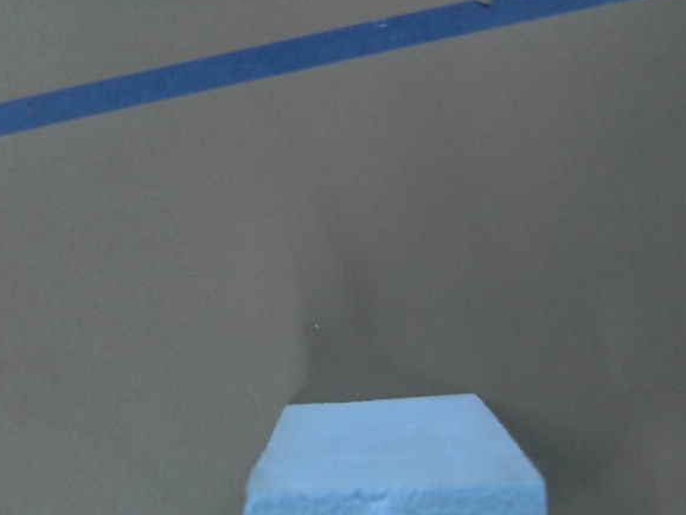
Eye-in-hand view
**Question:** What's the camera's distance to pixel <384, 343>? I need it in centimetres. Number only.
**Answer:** 17.2

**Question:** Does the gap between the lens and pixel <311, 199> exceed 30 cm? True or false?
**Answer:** false

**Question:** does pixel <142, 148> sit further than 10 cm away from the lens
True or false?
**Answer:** true

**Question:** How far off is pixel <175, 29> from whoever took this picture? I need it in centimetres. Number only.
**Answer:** 17.1

